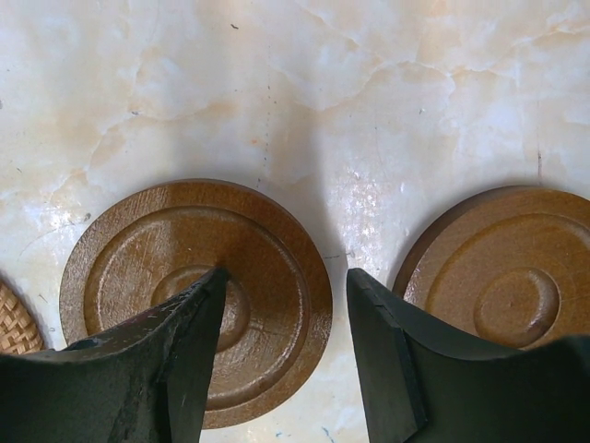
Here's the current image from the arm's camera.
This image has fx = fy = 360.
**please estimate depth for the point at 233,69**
The camera is 5.4 in from the point at 233,69.

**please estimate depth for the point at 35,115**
The camera is 5.3 in from the point at 35,115.

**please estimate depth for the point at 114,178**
The camera is 5.6 in from the point at 114,178.

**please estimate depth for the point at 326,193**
The camera is 5.9 in from the point at 326,193.

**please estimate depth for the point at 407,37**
The camera is 5.5 in from the point at 407,37.

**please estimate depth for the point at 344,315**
The camera is 6.5 in from the point at 344,315.

